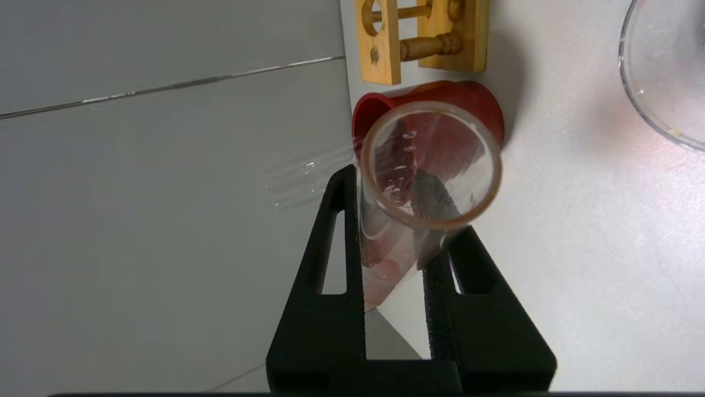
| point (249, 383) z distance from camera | 22.4 inches |
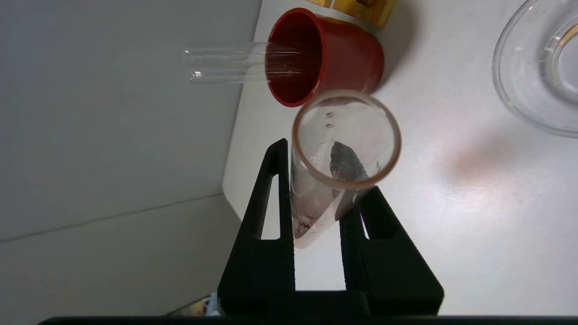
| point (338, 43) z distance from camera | 9.1 inches |
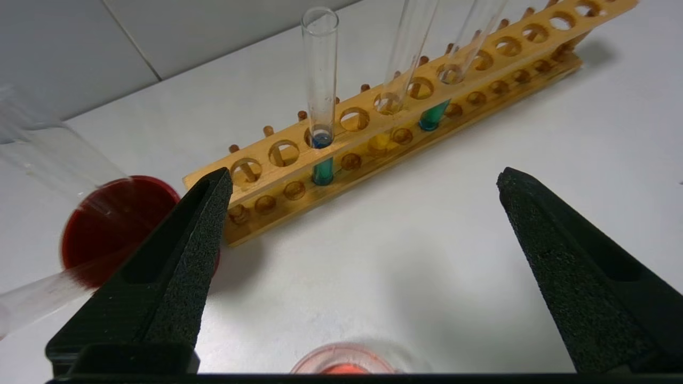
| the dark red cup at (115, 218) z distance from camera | 9.8 inches |
